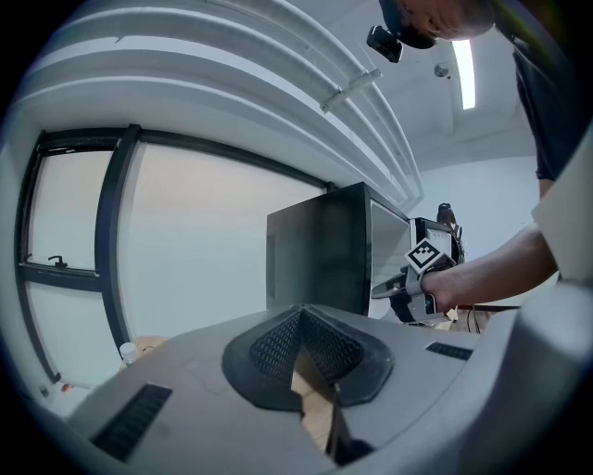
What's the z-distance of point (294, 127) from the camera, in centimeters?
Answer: 81 cm from the camera.
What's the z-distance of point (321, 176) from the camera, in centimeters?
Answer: 130 cm from the camera.
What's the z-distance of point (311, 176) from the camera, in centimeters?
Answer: 129 cm from the camera.
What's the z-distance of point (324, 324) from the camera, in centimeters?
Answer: 8 cm from the camera.
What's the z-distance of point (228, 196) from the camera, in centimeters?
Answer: 84 cm from the camera.
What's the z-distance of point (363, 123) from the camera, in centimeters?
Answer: 82 cm from the camera.
